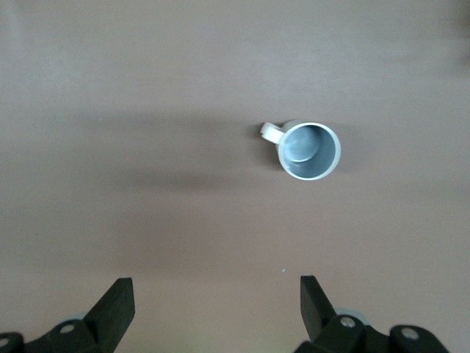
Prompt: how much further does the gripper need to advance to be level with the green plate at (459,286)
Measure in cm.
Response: no green plate visible

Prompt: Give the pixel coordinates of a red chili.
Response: no red chili in view

